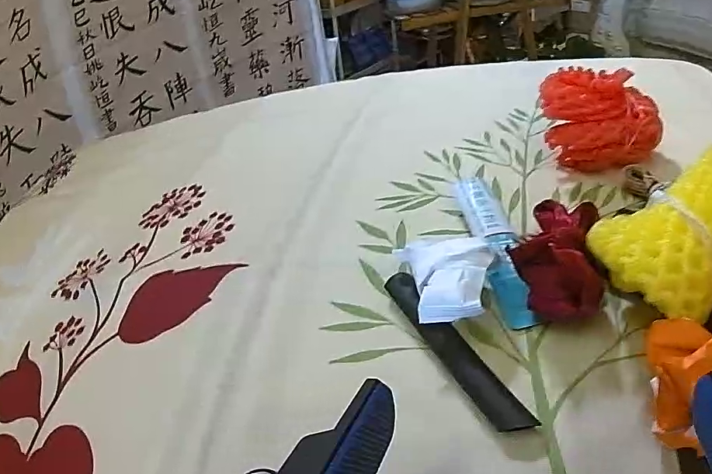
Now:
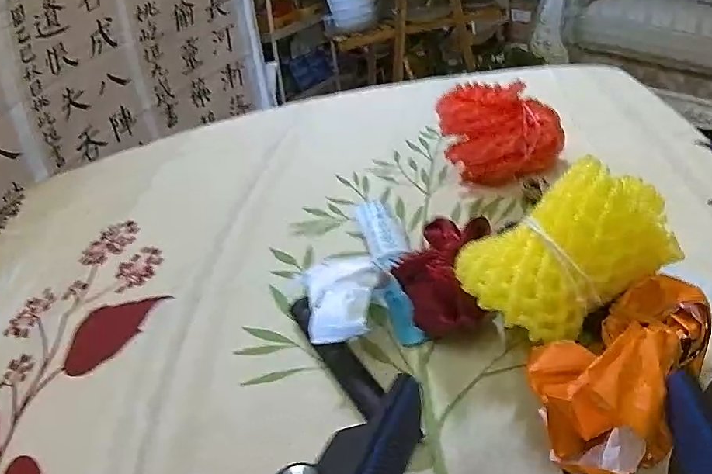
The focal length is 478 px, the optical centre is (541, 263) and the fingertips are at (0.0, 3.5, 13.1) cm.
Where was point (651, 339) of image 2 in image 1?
out of view
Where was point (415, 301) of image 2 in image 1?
[531, 283]
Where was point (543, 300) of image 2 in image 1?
[686, 277]
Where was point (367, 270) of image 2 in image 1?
[481, 249]
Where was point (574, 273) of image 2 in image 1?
out of view
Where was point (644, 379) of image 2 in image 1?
out of view
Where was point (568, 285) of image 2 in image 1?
[709, 265]
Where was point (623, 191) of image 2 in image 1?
out of view
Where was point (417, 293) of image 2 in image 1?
[535, 275]
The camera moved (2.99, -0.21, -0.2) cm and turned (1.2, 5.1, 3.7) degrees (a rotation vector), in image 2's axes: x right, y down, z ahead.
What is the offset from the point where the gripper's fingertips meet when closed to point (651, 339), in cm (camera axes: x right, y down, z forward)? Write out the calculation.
Match in image 1: out of view, so can't triangulate
Depth by eye: about 12.9 cm
Right of the camera = (x - centre x) * depth / focal length = (651 - 541) * 12.9 / 478 = 3.0 cm
Down from the camera = (y - centre y) * depth / focal length = (339 - 263) * 12.9 / 478 = 2.1 cm
Offset = (right, down, depth) - fingertips = (3.0, 2.1, 12.9) - (0.0, 3.5, 13.1) = (3.0, -1.4, -0.2) cm
Between the fingers? maybe
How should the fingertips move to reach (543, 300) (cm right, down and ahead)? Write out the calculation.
Match in image 1: (686, 277)
Lens distortion: small
Corrected for the turn = (686, 277) rotated by (-1.2, -5.1, -3.7) degrees = (642, 279)
Shift in x = 642 - 543 = 99 px
Pixels from centre = 642 - 541 = 101 px
Depth = (focal length * move right - pixels from centre * move ahead) / shift = (478 * 2.99 - 101 * (-0.2)) / 99 = (1429.22 - (-20.2)) / 99 = 1449.42 / 99 = 14.6 cm
Right of the camera = (x - centre x) * depth / focal length = (543 - 541) * 14.6 / 478 = 0.1 cm
Down from the camera = (y - centre y) * depth / focal length = (300 - 263) * 14.6 / 478 = 1.1 cm
Offset = (right, down, depth) - fingertips = (0.1, 1.1, 14.6) - (0.0, 3.5, 13.1) = (0.1, -2.4, 1.5) cm
Between the fingers? no
